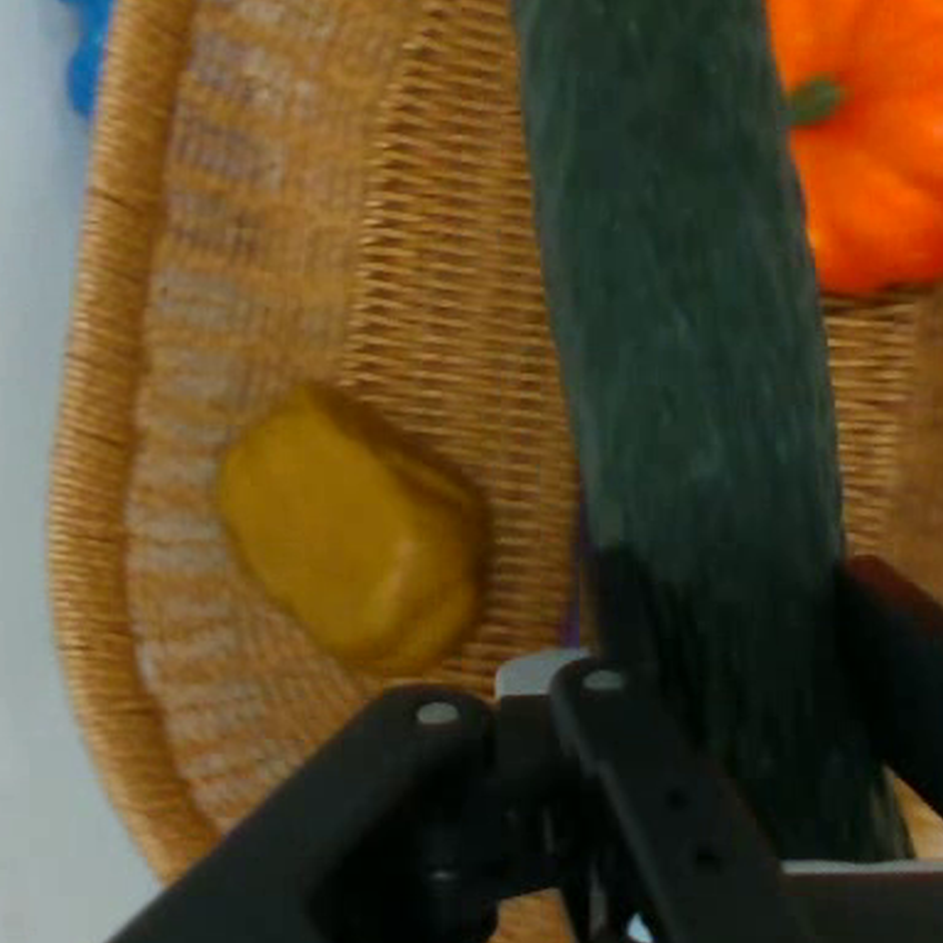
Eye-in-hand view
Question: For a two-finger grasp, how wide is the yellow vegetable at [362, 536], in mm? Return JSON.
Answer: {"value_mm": 58}

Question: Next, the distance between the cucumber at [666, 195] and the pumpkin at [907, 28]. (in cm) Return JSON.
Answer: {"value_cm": 15.2}

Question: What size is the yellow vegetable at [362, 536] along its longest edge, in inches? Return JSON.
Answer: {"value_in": 3.2}

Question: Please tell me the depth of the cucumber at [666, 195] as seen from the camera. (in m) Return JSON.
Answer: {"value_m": 0.186}

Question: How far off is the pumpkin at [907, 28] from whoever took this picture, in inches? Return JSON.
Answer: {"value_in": 12.3}

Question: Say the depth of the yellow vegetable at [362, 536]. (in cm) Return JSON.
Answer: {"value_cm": 38.9}

